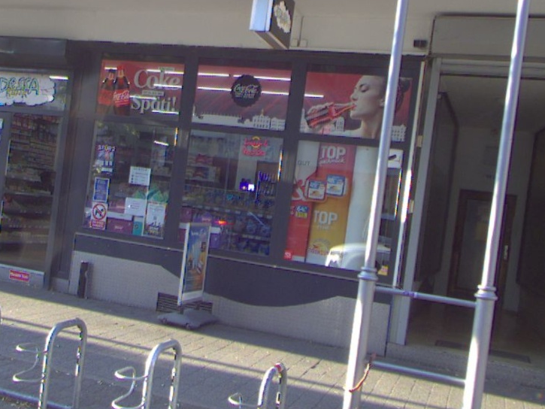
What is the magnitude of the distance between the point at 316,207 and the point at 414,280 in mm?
1371

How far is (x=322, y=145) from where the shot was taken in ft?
29.1

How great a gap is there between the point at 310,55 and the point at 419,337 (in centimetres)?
350

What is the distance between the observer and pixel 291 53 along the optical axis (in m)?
8.64

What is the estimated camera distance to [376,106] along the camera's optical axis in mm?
8590

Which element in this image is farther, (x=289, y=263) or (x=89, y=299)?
(x=89, y=299)

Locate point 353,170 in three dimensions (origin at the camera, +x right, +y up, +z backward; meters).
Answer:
(0.91, 0.38, -8.80)

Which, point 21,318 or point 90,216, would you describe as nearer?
point 21,318

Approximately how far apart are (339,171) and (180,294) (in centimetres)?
242

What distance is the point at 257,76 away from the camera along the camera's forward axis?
8.98 m

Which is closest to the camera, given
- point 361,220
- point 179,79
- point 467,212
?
point 361,220

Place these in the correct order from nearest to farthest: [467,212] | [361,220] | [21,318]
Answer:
[21,318] < [361,220] < [467,212]

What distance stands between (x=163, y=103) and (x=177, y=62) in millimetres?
525

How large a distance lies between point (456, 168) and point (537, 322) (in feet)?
10.9

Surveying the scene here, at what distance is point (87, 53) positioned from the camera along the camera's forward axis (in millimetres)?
9634

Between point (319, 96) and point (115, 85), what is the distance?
2.67 metres

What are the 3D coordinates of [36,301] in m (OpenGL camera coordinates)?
(-2.90, -1.15, -8.79)

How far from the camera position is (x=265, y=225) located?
409 inches

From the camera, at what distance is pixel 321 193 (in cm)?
879

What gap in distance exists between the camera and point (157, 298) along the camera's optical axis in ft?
30.4

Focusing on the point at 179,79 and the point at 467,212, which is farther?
the point at 467,212

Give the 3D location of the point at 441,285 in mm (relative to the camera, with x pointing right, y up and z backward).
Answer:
(2983, -1403, -13808)

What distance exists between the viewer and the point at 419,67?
8.39m
